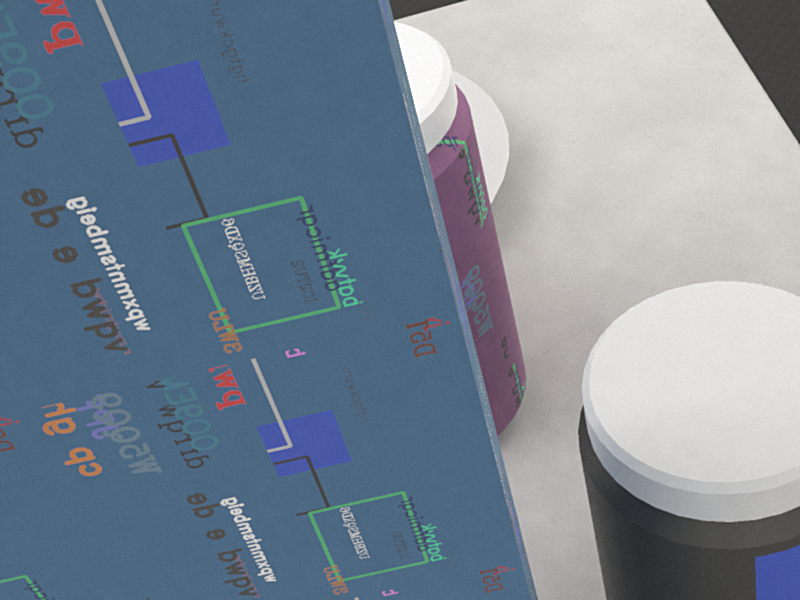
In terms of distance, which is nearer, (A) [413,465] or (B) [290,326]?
(B) [290,326]

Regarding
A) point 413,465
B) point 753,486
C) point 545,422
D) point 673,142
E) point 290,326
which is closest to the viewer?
point 290,326

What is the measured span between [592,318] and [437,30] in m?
0.222

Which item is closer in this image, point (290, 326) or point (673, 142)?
point (290, 326)

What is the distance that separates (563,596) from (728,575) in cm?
11.1

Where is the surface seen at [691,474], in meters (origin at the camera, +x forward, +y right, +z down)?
(0.303, 0.068, 0.041)

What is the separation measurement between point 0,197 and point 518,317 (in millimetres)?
346

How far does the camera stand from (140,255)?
0.192 meters

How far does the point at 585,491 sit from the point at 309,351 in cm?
25.7

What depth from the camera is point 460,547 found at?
9.95 inches

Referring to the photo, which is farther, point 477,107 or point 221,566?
point 477,107

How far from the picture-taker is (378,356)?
213 millimetres

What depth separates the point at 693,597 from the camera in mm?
330

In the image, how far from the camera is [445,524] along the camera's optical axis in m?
0.247

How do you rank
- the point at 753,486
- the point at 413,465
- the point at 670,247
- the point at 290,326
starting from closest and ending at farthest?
the point at 290,326 < the point at 413,465 < the point at 753,486 < the point at 670,247

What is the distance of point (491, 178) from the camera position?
1.786 ft

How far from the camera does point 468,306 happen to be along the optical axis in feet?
1.376

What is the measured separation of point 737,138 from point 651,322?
24.6 cm

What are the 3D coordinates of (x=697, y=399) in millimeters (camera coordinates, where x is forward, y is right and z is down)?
(318, 73, 24)

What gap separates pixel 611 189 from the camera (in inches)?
21.74

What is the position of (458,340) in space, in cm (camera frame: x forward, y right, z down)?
(21.3, 1.0, 0.7)

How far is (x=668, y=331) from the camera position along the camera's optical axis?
1.098 feet
